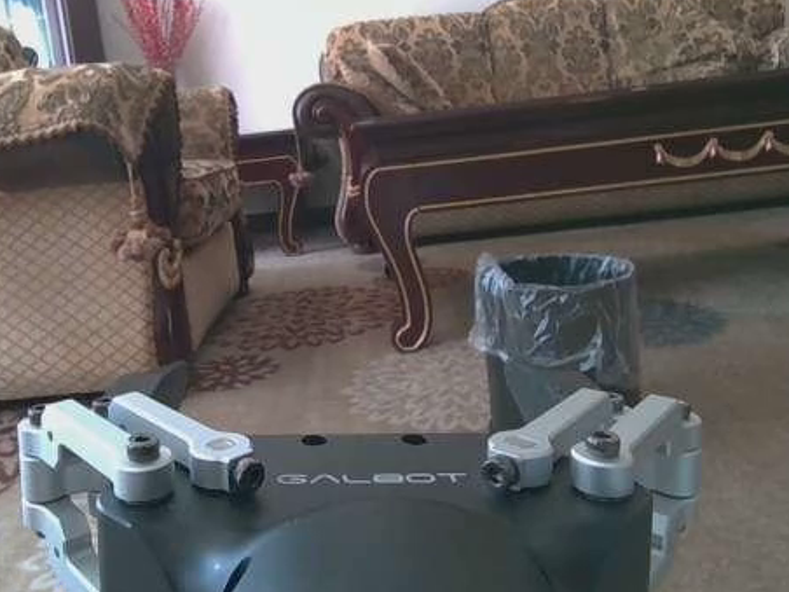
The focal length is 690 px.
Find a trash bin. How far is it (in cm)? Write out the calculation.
Location: (557, 320)
Edges: (472, 343), (638, 335)
Span in pixels = sqrt((638 - 472)**2 + (343 - 335)**2) = 166 px
Physical span ~ 22.4 cm
Depth = focal length * physical span / span in pixels = 690 * 22.4 / 166 = 93.1 cm
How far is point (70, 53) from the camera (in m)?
3.095
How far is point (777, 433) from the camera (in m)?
0.973
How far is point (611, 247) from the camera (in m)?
2.266
